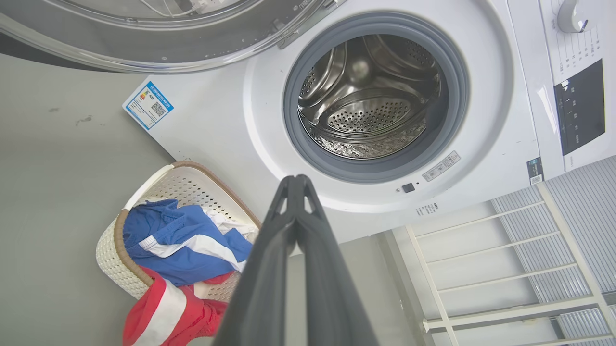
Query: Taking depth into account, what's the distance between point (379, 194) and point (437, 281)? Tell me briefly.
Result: roughly 171.9 cm
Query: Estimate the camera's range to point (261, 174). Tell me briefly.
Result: I'd estimate 56.4 cm.
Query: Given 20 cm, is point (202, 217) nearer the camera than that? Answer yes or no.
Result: no
